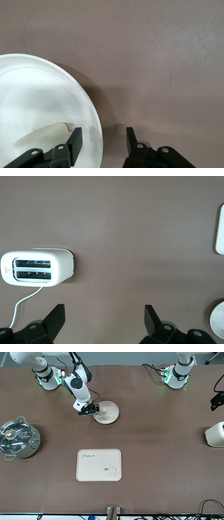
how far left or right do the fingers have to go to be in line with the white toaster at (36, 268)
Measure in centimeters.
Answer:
27.1 cm left
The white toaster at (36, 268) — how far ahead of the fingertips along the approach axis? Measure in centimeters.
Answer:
about 33.4 cm
